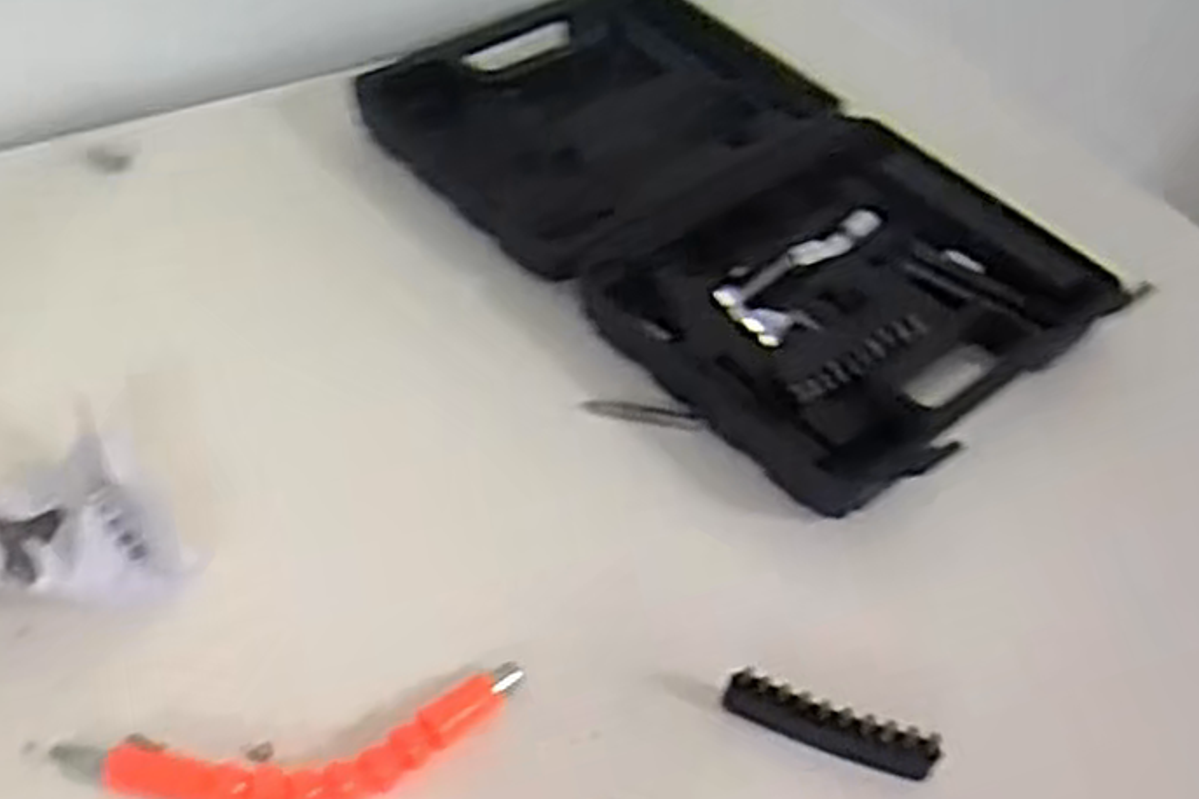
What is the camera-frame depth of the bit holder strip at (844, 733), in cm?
45.6
